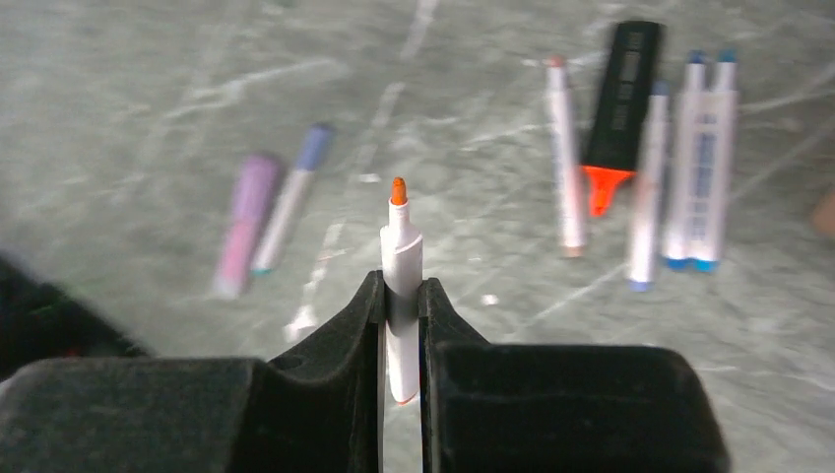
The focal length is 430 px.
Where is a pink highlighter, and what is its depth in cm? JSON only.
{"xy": [253, 194], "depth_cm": 29.8}
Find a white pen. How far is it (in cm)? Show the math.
Position in the image: (653, 147)
Edges: (637, 291), (658, 81)
Apparent span = √((658 - 637)² + (291 - 81)²) = 211 px
Real span ≈ 11.3 cm
Depth = focal length · real span / apparent span = 430 · 11.3 / 211 = 23.0 cm
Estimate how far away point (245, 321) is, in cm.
34.9
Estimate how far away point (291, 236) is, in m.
0.32
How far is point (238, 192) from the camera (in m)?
0.30
